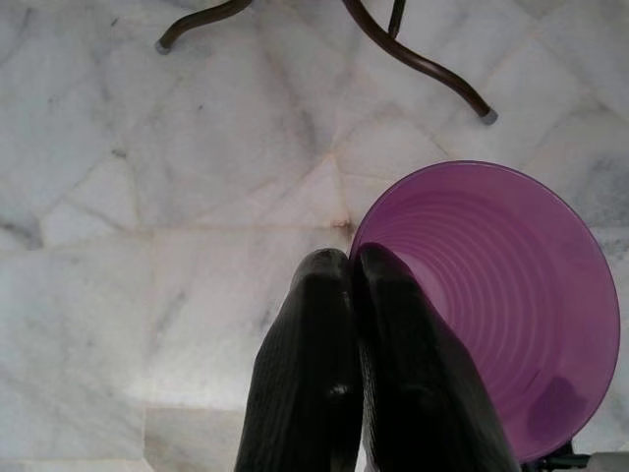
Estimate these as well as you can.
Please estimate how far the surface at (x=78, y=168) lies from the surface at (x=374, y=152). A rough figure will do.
around 58 cm

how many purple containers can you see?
Just one

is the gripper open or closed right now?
Closed, or very nearly

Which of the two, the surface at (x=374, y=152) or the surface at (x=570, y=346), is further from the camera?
the surface at (x=374, y=152)

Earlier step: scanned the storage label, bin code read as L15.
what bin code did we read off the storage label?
L15

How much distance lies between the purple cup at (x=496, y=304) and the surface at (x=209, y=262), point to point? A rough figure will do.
around 63 cm

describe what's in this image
Two black gripper fingers are at the rim of a purple ribbed container on a pale marble-look floor, with brown curved metal legs at the top.

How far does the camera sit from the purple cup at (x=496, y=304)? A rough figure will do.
around 14 cm

